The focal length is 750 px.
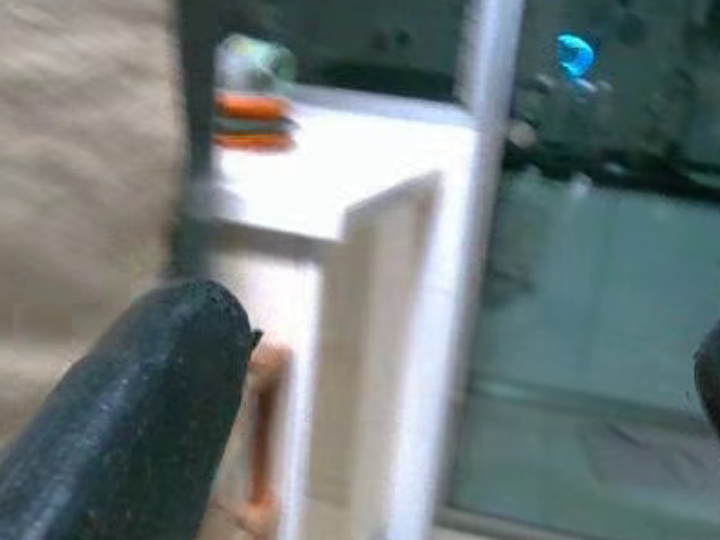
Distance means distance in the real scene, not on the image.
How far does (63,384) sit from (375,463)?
1.03 meters

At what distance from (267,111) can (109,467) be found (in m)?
0.90

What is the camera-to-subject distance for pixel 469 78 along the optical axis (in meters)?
1.09

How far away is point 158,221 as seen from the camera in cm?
50.8

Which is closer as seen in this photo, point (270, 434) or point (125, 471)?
point (125, 471)

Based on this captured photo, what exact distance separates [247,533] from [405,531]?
1.788 feet

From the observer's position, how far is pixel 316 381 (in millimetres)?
787

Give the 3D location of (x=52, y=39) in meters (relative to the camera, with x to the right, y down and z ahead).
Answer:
(-0.157, -0.118, 0.391)

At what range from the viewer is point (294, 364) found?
771 millimetres

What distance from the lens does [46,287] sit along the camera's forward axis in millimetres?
420

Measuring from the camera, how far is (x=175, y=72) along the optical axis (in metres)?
0.49

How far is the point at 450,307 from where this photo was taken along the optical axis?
1.15 metres

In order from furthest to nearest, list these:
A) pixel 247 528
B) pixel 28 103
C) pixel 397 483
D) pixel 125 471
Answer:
pixel 397 483 > pixel 247 528 > pixel 28 103 > pixel 125 471

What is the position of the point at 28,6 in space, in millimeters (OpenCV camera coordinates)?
(-161, -129, 375)

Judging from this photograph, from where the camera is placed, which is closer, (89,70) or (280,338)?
(89,70)

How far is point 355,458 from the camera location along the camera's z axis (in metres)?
0.97

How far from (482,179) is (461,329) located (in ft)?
0.79

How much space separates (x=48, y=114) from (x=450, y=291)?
2.654ft

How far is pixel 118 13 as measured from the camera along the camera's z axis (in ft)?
1.43

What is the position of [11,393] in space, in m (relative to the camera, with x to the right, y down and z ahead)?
(-0.183, 0.065, 0.407)

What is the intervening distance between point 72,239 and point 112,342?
0.38 m

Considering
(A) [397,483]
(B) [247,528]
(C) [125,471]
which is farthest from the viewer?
(A) [397,483]

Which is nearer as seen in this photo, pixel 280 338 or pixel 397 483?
pixel 280 338
